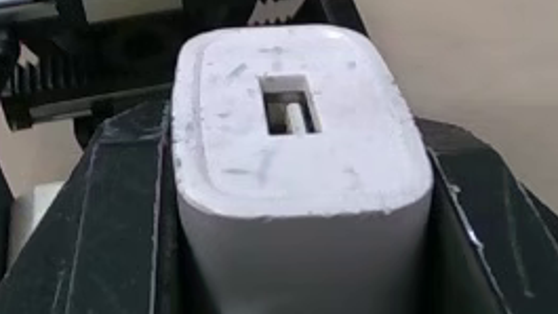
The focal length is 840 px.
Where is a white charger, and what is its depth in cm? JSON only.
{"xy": [302, 171], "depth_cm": 6.9}
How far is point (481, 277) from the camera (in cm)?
6.3
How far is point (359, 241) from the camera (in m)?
0.067
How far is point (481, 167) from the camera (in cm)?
7.4
